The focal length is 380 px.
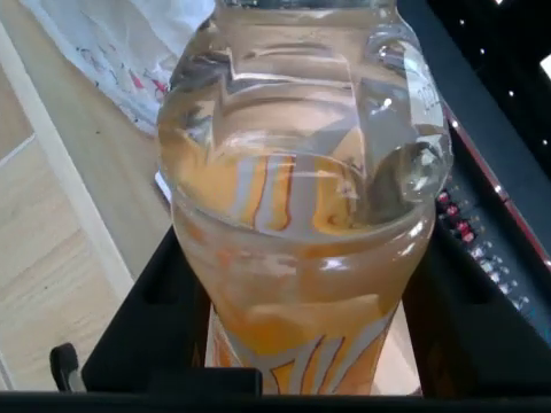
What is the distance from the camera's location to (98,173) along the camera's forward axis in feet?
1.07

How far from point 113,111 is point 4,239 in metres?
0.17

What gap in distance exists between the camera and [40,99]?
1.022ft

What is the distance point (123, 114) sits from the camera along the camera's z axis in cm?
42.1

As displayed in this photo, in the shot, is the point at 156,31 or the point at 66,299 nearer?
the point at 66,299

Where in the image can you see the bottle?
(301, 182)

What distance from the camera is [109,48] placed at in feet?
1.63

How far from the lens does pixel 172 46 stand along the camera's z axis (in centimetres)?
63.8

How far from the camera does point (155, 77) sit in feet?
1.95

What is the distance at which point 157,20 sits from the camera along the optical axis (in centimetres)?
62.0

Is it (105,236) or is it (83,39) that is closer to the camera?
(105,236)

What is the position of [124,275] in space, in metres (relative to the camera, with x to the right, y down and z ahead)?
(-0.115, 0.053, 0.285)

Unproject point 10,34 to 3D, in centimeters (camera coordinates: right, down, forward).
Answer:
(-22.8, -14.8, 32.3)

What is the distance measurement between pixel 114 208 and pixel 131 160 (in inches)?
3.26

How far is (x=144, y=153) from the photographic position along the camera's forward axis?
0.42 meters

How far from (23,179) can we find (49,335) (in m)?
0.13

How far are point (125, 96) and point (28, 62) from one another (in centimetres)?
10.8

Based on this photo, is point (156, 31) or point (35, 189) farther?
point (156, 31)
